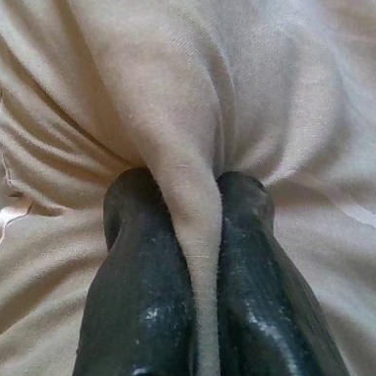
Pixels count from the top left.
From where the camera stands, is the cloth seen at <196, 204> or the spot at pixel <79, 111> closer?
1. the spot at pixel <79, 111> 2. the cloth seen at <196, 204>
2
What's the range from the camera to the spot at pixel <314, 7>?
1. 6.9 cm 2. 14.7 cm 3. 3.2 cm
2
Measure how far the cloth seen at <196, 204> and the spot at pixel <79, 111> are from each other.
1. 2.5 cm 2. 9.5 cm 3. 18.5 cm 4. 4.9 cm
4
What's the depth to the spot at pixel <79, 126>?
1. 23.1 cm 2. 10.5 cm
2
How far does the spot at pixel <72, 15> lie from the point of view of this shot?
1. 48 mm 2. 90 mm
2
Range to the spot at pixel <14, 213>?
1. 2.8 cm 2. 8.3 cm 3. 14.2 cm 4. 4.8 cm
3
